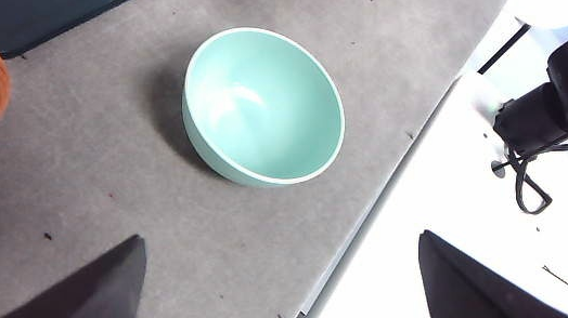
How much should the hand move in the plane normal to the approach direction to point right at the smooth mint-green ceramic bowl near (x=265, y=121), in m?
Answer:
Left: 0.016 meters, down: 0.062 meters.
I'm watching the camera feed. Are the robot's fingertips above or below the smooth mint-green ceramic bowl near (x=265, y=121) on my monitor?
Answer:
Below.
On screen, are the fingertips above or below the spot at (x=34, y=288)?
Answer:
Above.
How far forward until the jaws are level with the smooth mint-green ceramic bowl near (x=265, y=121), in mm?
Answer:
266 millimeters.
